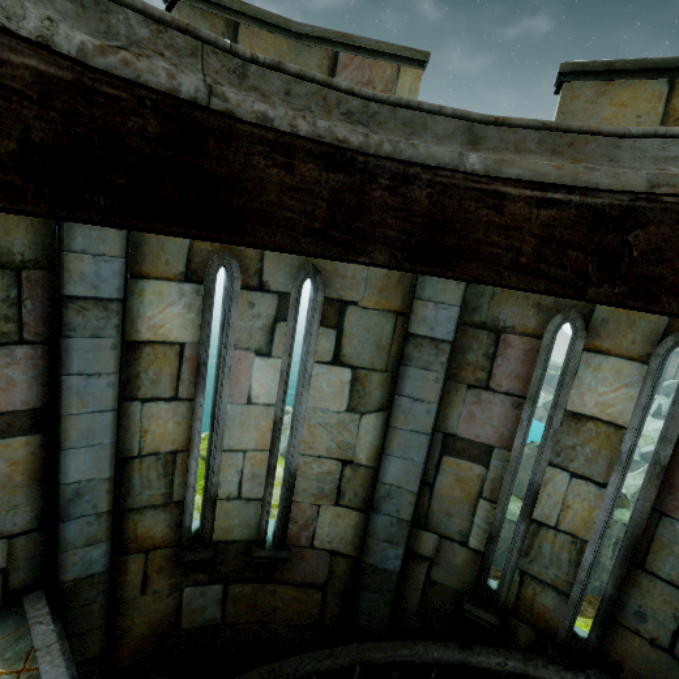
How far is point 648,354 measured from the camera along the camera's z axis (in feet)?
12.7

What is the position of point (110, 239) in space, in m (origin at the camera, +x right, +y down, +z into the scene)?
(-2.03, -0.88, 3.67)

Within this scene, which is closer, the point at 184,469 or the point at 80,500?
the point at 80,500

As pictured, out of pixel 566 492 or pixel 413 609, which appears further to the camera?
pixel 413 609

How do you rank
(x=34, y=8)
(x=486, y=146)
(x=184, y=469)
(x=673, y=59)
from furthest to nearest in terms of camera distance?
(x=184, y=469)
(x=673, y=59)
(x=486, y=146)
(x=34, y=8)

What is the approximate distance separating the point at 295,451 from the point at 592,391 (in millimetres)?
3227

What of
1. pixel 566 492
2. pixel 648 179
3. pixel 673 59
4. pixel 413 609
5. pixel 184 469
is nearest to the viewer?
pixel 648 179

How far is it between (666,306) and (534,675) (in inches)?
183

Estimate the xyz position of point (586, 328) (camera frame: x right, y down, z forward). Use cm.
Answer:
(241, -11, 412)

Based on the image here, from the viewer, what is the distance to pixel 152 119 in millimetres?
1295

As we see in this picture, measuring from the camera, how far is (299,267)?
4.53 meters

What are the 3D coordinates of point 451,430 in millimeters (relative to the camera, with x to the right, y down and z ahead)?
(1265, 1035, 4763)

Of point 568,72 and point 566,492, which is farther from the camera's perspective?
point 566,492

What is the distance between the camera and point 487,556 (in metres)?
4.78

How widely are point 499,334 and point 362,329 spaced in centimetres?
147

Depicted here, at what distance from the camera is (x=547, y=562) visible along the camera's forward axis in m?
4.50

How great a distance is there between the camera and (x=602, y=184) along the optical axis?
1.58 metres

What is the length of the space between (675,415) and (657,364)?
18.3 inches

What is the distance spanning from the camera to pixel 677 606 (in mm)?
3809

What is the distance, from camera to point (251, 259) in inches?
173

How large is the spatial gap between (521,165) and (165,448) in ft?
14.3

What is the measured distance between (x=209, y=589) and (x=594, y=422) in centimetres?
489

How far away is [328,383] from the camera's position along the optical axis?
485 centimetres
